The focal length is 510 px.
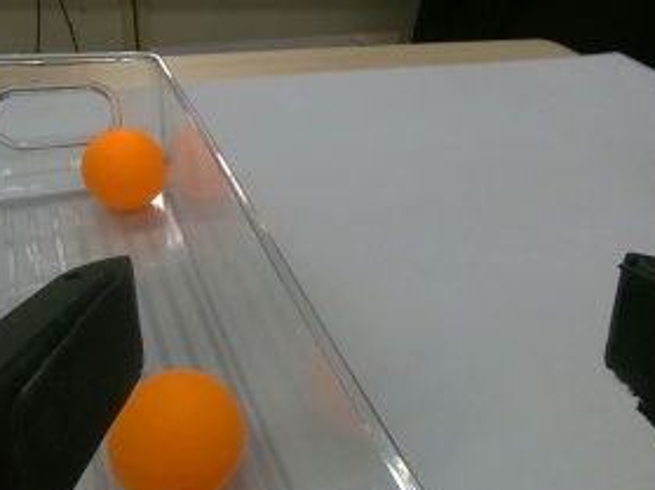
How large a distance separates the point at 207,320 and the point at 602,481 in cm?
16.9

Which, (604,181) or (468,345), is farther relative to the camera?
(604,181)

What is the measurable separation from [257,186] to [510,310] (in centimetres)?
15.5

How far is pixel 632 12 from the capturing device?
102.6 centimetres

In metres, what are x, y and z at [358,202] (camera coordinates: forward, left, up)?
(0.304, -0.018, 0.025)

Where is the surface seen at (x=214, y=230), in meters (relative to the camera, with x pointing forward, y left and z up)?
(0.263, 0.058, 0.007)

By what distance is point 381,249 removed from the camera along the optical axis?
27.5 cm

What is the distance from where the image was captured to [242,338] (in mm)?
216

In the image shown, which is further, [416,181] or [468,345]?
[416,181]

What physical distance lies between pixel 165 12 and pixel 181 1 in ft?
0.186

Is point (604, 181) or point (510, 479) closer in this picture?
point (510, 479)

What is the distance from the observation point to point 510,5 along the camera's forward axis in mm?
1274

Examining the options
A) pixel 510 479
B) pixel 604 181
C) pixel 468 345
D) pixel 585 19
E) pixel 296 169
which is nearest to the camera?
pixel 510 479

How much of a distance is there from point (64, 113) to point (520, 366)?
297 millimetres

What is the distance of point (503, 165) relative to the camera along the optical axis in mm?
366

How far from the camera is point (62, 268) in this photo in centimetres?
22.9

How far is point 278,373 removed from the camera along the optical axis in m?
0.206

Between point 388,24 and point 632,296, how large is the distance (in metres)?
1.870

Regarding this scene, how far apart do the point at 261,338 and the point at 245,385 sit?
2.4 cm

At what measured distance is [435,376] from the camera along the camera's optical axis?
21.8cm

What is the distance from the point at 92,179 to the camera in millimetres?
231

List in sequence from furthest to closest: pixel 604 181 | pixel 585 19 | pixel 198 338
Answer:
pixel 585 19 > pixel 604 181 > pixel 198 338

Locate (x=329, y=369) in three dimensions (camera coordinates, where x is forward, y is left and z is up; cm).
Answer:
(21.0, -0.1, -5.1)
